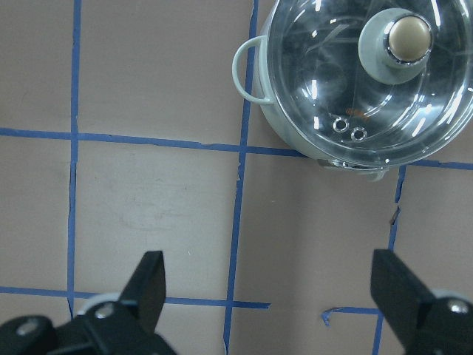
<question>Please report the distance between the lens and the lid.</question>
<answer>Around 442 mm</answer>
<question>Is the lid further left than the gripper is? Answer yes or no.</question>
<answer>No</answer>
